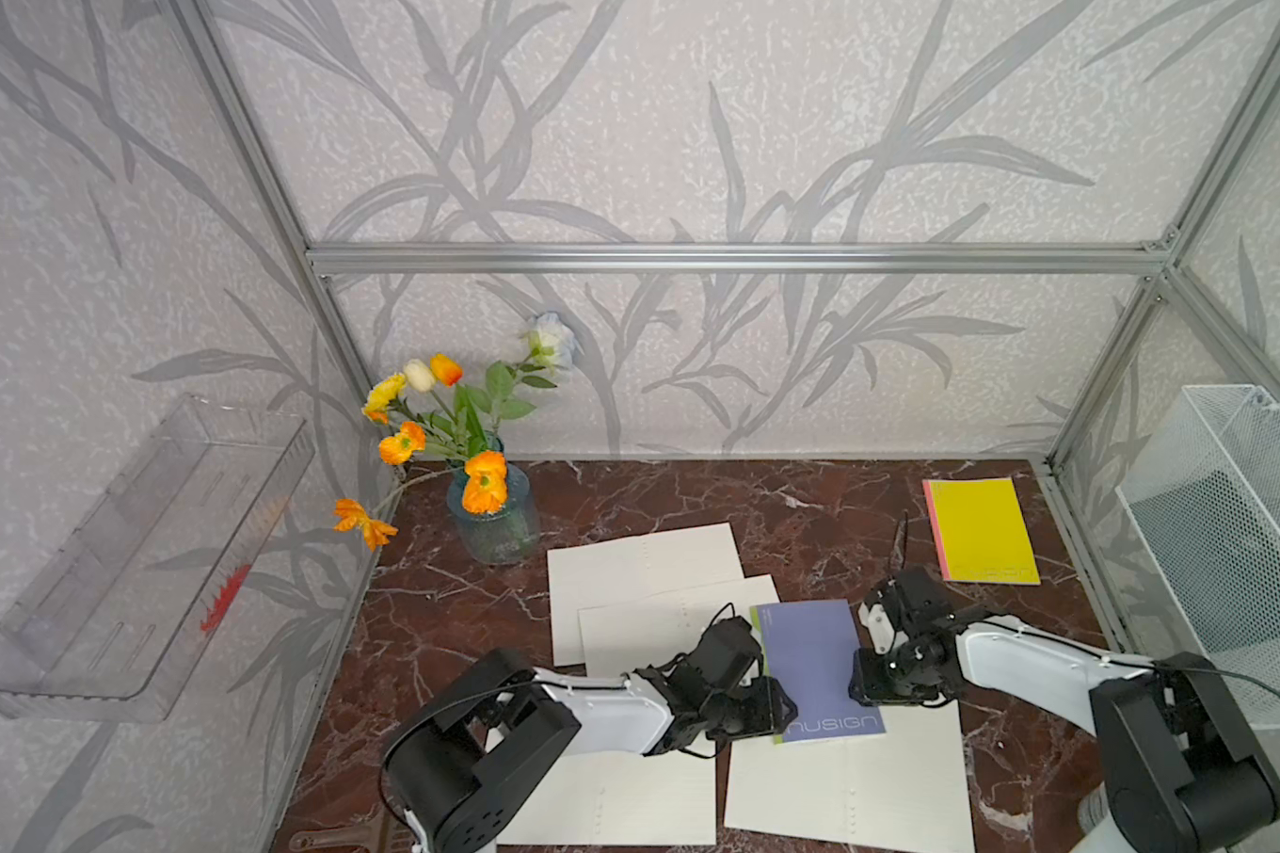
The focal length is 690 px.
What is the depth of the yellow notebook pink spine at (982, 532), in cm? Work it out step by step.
Edges: (933, 535), (1030, 529)
True span ≈ 16.3 cm
Span in the image = √((1030 - 933)² + (535 - 529)²) = 97 px
Distance from the camera = focal length · true span / span in the image = 690 · 16.3 / 97 = 115.9 cm
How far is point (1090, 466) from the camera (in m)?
1.20
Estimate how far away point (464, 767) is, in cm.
48.8
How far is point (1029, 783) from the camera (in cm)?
87.6
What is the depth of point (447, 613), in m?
1.03
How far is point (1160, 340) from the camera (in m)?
1.02
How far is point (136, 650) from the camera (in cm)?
62.9
